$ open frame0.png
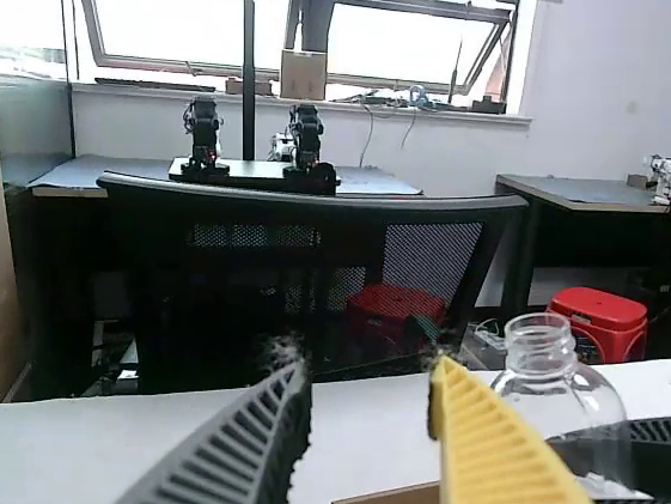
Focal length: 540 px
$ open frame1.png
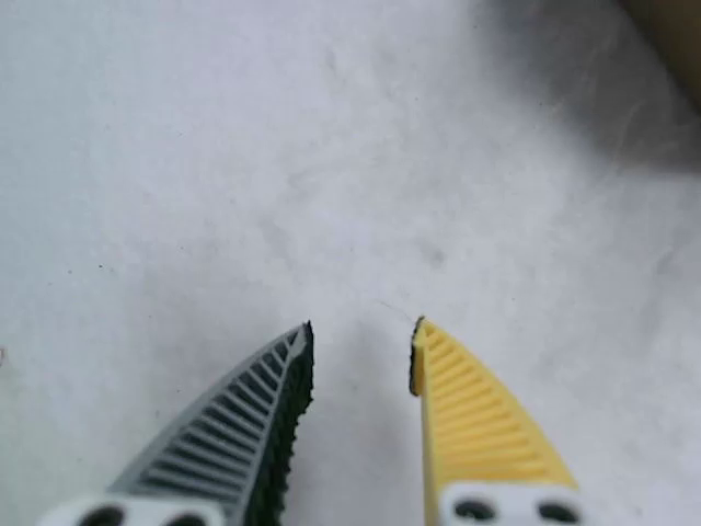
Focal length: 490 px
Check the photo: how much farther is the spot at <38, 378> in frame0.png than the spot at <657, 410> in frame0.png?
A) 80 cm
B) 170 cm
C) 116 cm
C
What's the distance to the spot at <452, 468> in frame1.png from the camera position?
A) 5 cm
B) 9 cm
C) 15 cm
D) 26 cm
B
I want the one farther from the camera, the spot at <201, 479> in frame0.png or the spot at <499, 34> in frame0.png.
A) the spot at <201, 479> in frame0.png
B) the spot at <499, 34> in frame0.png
B
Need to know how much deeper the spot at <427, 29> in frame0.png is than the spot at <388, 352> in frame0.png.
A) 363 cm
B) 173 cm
B
